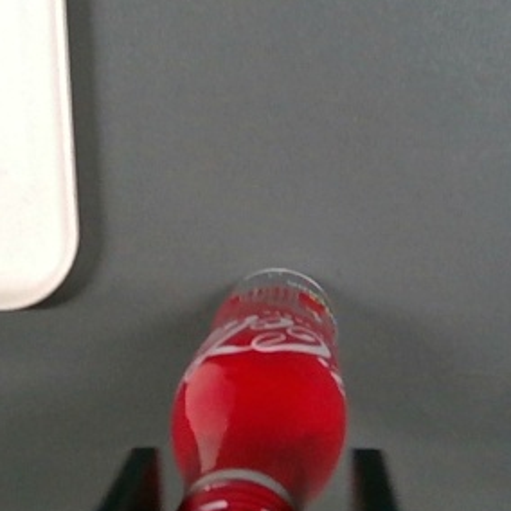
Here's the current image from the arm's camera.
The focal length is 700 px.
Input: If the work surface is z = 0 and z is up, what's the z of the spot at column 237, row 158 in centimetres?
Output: Its height is 0.0 cm.
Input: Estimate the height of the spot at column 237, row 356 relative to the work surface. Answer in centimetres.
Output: It's 11.1 cm up.
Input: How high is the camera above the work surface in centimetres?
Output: The camera is at 29.9 cm.
